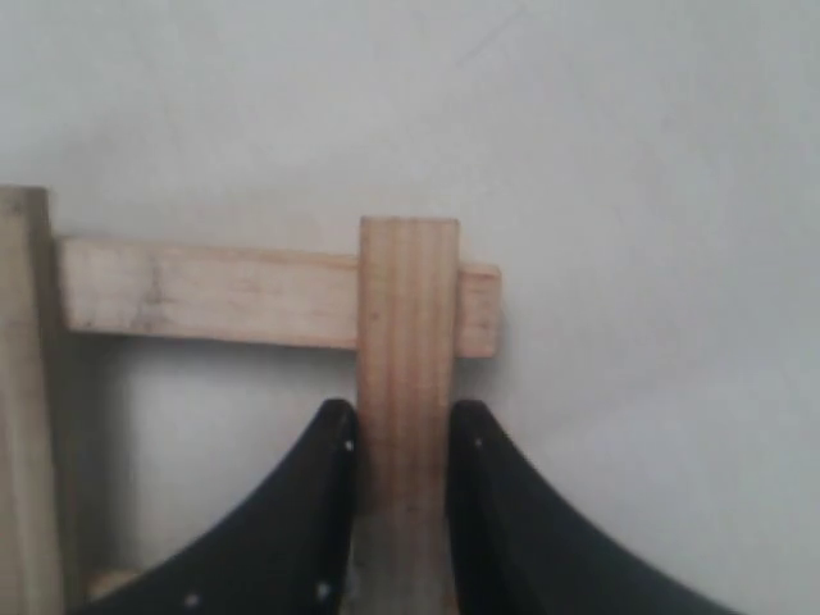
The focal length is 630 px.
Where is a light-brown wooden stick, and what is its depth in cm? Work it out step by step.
Pixel: (408, 259)
Opposite edges: (361, 416), (446, 417)
Size in pixels = sqrt((446 - 361)^2 + (417 - 416)^2) = 85 px
True size: about 1.5 cm
Distance from the camera = focal length * true size / size in pixels = 630 * 1.5 / 85 = 11.1 cm
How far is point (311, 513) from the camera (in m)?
0.08
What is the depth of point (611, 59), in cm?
13.1
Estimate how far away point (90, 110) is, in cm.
12.6
